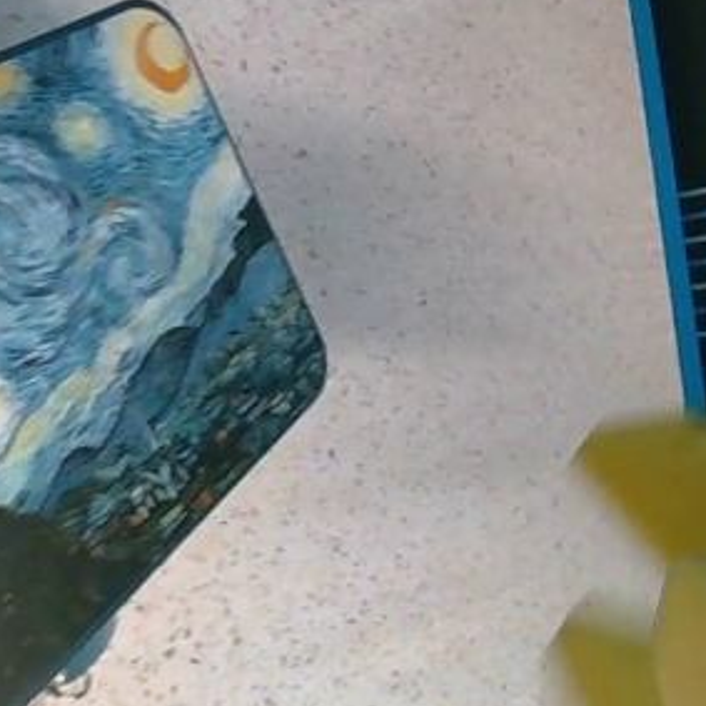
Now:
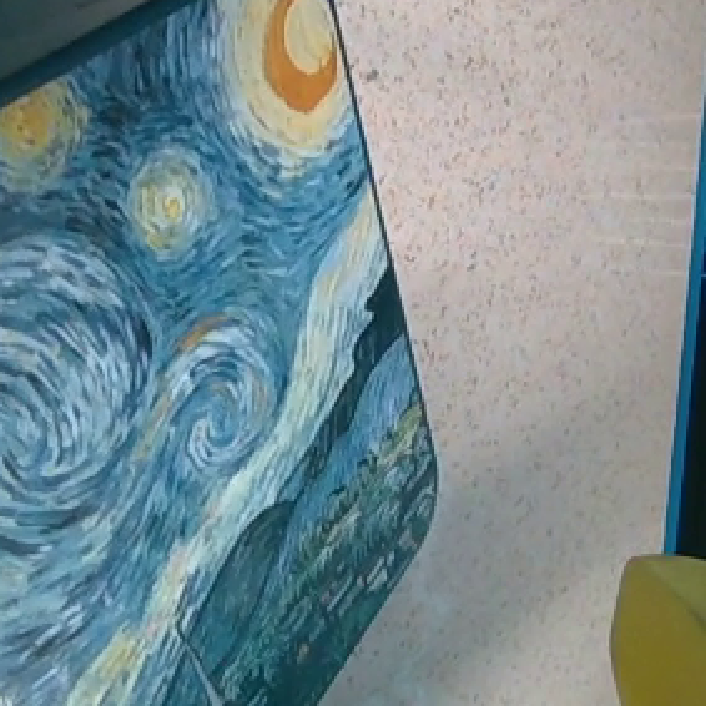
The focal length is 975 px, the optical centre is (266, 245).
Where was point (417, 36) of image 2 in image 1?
[334, 121]
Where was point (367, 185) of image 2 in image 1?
[227, 142]
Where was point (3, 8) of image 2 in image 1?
hidden
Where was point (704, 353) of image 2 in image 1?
out of view
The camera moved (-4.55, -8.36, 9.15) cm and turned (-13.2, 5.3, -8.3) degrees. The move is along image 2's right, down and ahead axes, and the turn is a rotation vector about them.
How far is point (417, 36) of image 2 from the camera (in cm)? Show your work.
Same point in image 1: (334, 121)
Lens distortion: small
Corrected for the turn = (334, 121) rotated by (13.2, -5.3, 8.3) degrees = (280, -112)
Parallax in y = -112 - 36 = -148 px
Pixels from centre = -112 - 245 = -357 px
Depth = (focal length × move down - pixels from centre × move ahead) / parallax = (975 × (-8.36) - (-357) × 9.15) / (-148) = (-8151 - (-3266.55)) / (-148) = -4884.45 / (-148) = 33.0 cm
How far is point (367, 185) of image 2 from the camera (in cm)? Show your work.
Same point in image 1: (227, 142)
Lens distortion: small
Corrected for the turn = (227, 142) rotated by (13.2, -5.3, 8.3) degrees = (165, -108)
Parallax in y = -108 - 185 = -293 px
Pixels from centre = -108 - 245 = -353 px
Depth = (focal length × move down - pixels from centre × move ahead) / parallax = (975 × (-8.36) - (-353) × 9.15) / (-293) = (-8151 - (-3229.95)) / (-293) = -4921.05 / (-293) = 16.8 cm
